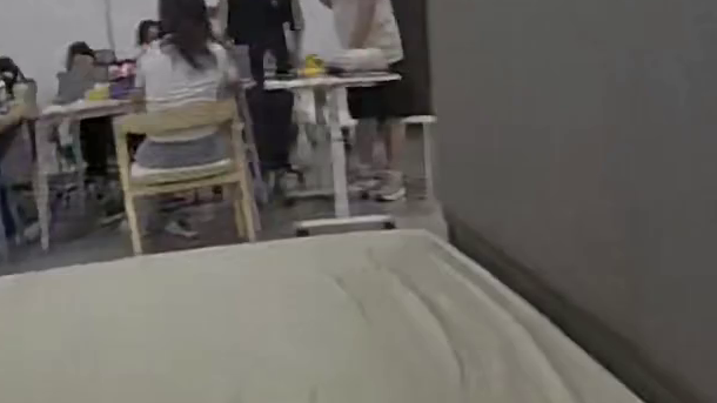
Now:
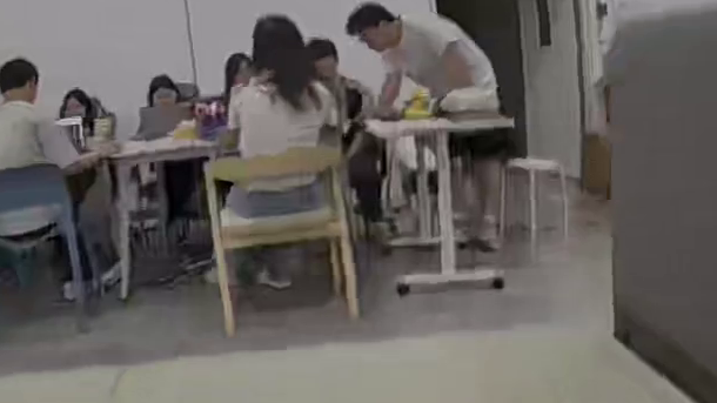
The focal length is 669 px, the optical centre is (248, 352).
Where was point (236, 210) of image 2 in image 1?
[144, 162]
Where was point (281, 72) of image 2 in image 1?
[182, 34]
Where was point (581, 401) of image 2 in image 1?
[393, 270]
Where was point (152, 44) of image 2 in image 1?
[68, 11]
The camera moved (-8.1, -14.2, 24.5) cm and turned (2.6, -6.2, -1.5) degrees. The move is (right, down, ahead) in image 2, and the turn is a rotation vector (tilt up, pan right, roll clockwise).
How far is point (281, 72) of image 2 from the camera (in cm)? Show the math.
Same point in image 1: (182, 34)
Lens distortion: too large to triangulate
Depth ≈ 235.7 cm
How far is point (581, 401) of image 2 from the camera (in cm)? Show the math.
Same point in image 1: (393, 270)
Lens distortion: too large to triangulate
Depth ≈ 81.5 cm
